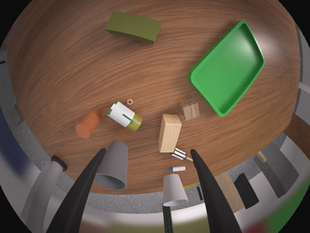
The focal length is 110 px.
(1) Which is at a greater distance from the camera, the screwdriver at (180, 154) or the cup at (114, 167)?
Solution: The screwdriver.
(2) Give me the direct distance from the block at (169, 133) to the battery at (124, 116).
Solution: Approx. 9 centimeters.
(3) Would you say the nut at (128, 103) sits under 47 centimeters away from the camera?
Solution: Yep.
(4) distance from camera to the battery at (124, 116)?
Solution: Approx. 18 centimeters.
(5) depth from camera for the block at (169, 133)
Solution: Approx. 19 centimeters.
(6) Of the cylinder at (88, 124) and point (48, 129), which has the smaller depth?
Solution: The cylinder at (88, 124).
(7) Which of these two is further from the camera: point (85, 41), point (165, 2)?
Solution: Point (85, 41).
(8) i need the depth for point (85, 96)
Solution: Approx. 19 centimeters.
